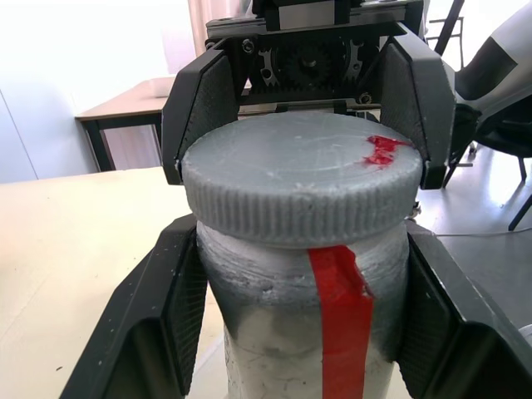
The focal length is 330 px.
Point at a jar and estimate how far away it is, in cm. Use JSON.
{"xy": [304, 332], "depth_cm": 6.4}
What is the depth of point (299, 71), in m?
0.129
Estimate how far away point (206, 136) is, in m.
0.081
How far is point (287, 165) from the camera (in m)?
0.063
